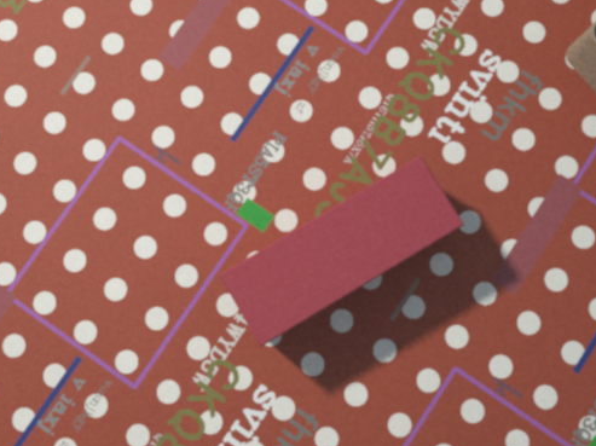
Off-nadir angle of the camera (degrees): 5
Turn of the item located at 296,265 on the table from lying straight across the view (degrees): 31
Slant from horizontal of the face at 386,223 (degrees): 0
